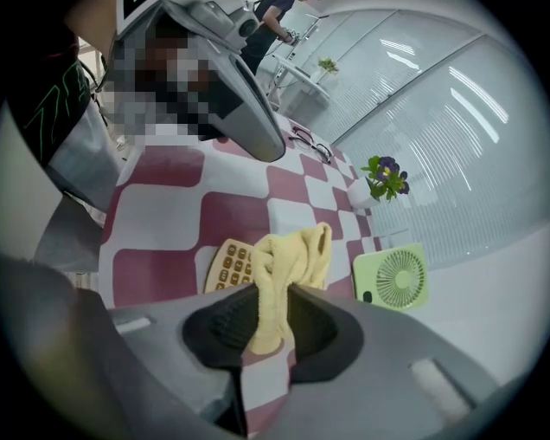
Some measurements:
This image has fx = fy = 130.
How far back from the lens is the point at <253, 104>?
Roughly 65 mm
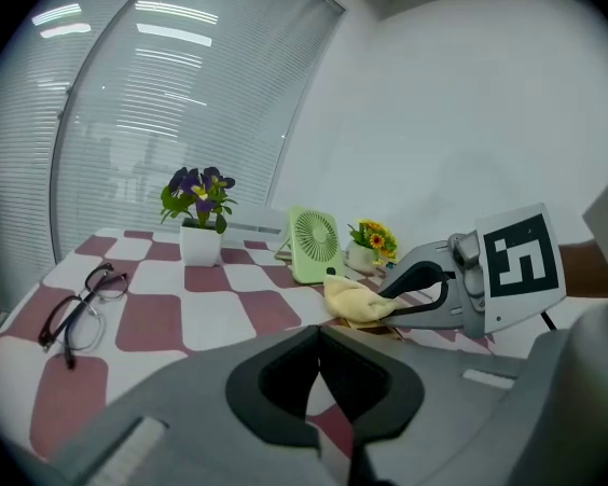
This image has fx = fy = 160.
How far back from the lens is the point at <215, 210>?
Roughly 230 mm
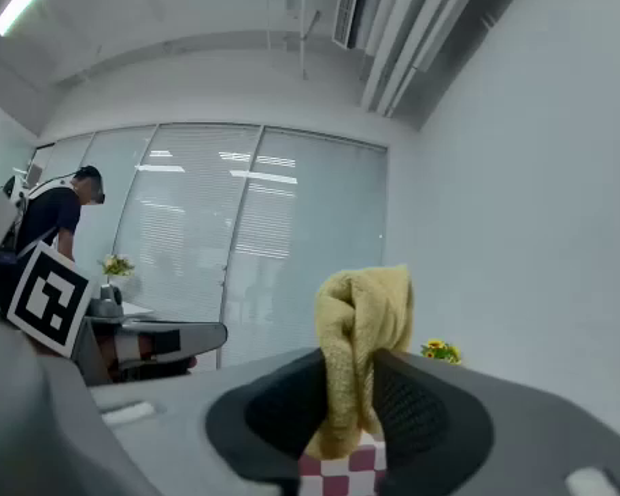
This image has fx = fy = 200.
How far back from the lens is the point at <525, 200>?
Roughly 500 mm
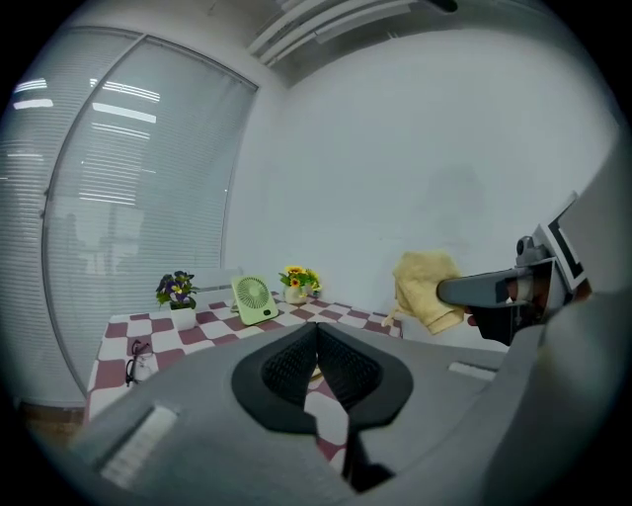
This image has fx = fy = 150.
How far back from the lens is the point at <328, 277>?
Roughly 701 mm
